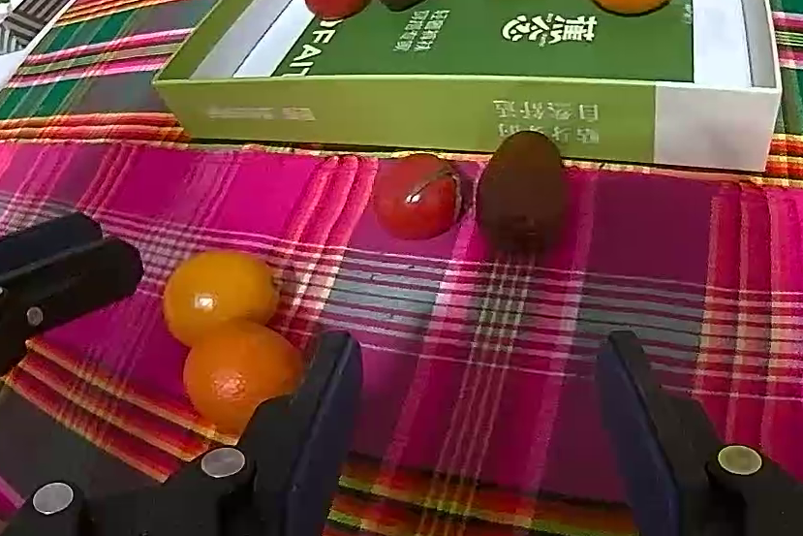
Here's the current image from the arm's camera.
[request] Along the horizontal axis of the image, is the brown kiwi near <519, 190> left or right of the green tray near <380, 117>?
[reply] right
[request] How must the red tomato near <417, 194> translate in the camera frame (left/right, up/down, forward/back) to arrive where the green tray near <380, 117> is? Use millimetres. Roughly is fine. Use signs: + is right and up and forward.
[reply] -16, +27, +27
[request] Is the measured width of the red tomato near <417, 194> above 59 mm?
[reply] no
